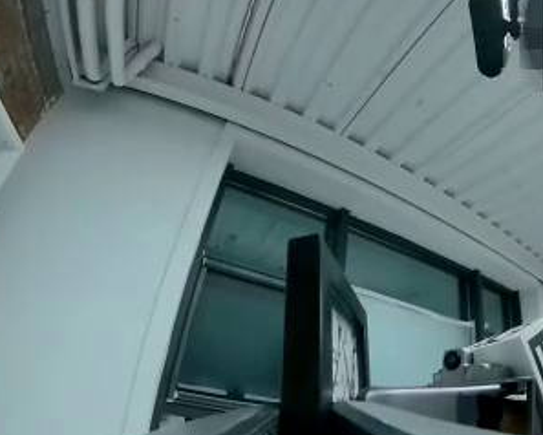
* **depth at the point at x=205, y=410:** 1.31 m
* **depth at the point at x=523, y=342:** 0.14 m
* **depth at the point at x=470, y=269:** 2.40 m
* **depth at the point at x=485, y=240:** 2.10 m
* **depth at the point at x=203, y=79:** 1.75 m
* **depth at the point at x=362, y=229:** 2.16 m
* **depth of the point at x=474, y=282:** 2.33 m
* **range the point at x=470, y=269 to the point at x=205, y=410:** 2.76 m
